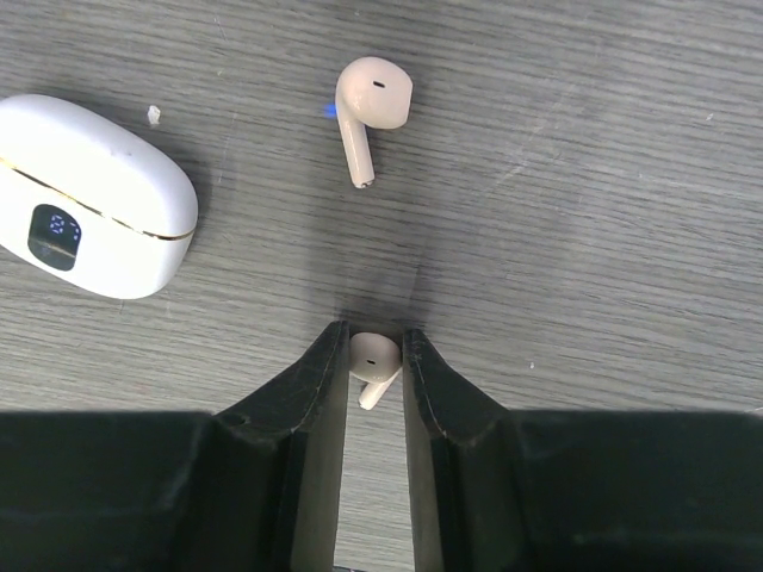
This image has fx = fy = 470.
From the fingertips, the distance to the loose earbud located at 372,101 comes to 74 mm.
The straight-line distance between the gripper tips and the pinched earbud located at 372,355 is 5 mm.
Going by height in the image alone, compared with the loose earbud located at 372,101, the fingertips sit lower.
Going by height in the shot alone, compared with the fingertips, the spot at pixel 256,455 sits lower.
